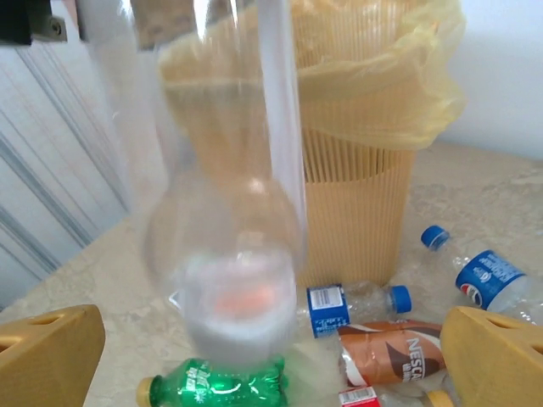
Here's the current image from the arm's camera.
Q: Turning the image 90 degrees clockwise, in which half would the brown-labelled bottle at [394, 356] land, top or bottom? Format: JSON
A: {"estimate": "bottom"}
Q: To increase the gap between the brown-labelled bottle at [394, 356] and the green bottle at [225, 383] by moving only the brown-labelled bottle at [394, 356], do I sweep it right or left in the image? Format: JSON
A: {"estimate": "right"}
Q: If the arm must stay on the far side of the small blue-labelled bottle at [352, 299] from the green bottle at [225, 383], which side of the small blue-labelled bottle at [352, 299] should it be on, right or left? Format: JSON
A: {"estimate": "right"}
Q: From the wrist camera's view, which side of the small blue-labelled bottle at [352, 299] faces toward the gripper: left or right? Format: JSON
A: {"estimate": "left"}
Q: Scrolling through this picture from its lower end, which of the small blue-labelled bottle at [352, 299] or the green bottle at [225, 383] do you come across first? Format: JSON
A: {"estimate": "the green bottle"}
Q: Reading the picture as a north-up map, is the green bottle at [225, 383] further north than the small blue-labelled bottle at [352, 299]? Format: JSON
A: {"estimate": "no"}
